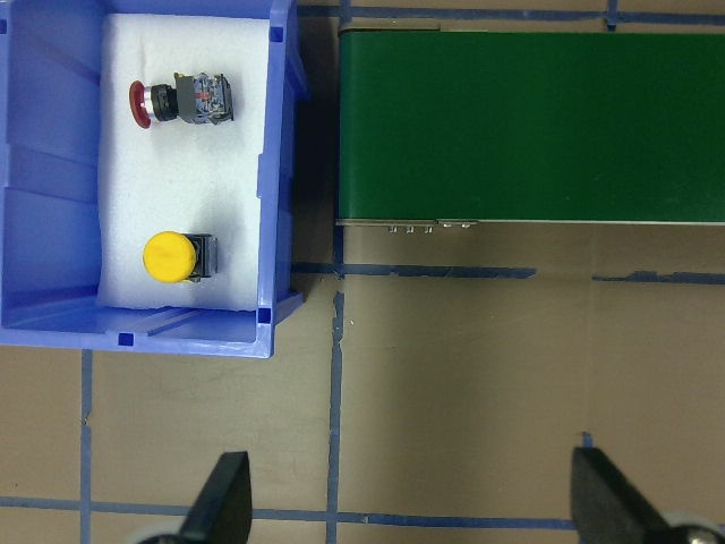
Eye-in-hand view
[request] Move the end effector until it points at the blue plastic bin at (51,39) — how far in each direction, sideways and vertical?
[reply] Roughly 25.4 centimeters left and 20.8 centimeters up.
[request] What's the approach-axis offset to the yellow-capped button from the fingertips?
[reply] The yellow-capped button: 23.0 centimeters.
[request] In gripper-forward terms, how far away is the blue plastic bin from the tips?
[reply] Close to 26.1 centimeters.
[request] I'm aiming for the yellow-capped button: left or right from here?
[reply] Left, that's it.
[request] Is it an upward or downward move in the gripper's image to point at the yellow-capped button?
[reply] In the picture, up.
